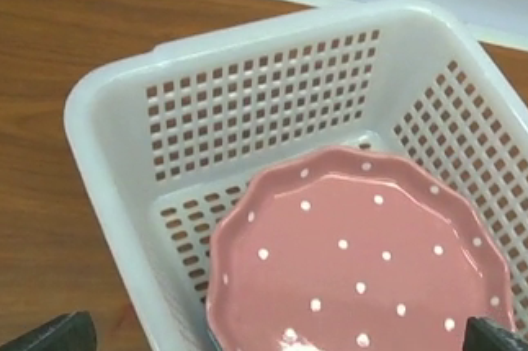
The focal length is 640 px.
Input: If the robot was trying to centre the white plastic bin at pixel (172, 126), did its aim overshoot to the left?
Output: no
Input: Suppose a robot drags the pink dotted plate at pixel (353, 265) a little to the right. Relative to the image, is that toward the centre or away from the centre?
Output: away from the centre
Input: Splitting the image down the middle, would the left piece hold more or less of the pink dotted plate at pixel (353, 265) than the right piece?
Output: less
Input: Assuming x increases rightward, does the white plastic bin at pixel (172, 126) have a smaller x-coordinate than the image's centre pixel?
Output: yes
